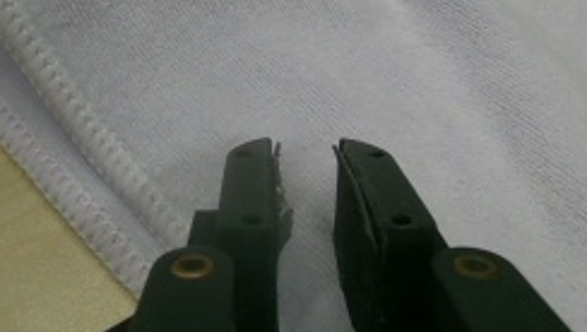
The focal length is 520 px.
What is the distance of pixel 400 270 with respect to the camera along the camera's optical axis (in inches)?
2.98

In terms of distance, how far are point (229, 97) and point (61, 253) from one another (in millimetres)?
48

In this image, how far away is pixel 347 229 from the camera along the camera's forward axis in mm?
90

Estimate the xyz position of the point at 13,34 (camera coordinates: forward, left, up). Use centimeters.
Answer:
(9.3, 5.3, 2.5)

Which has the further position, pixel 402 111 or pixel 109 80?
pixel 402 111

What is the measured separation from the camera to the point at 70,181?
100 mm

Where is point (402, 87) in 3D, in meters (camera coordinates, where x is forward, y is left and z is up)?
(0.135, -0.028, 0.020)

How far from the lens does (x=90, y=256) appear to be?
3.99 inches

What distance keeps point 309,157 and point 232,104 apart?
0.80 inches

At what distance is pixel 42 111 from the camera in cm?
9.5

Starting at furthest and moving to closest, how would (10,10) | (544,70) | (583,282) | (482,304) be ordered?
1. (544,70)
2. (583,282)
3. (10,10)
4. (482,304)

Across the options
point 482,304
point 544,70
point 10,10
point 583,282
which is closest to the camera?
point 482,304

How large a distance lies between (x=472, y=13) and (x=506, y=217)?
6.7 cm

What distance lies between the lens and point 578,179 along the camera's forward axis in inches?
5.32

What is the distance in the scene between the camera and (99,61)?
103 millimetres

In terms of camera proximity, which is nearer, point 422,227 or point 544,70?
point 422,227

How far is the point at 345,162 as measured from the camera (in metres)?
0.094

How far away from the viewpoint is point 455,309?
0.063 meters

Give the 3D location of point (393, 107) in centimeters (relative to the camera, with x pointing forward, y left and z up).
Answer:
(13.0, -2.4, 1.5)

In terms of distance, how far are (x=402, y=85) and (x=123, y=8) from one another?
0.071m

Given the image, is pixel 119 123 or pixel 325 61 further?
pixel 325 61

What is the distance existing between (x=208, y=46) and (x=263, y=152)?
0.035 m
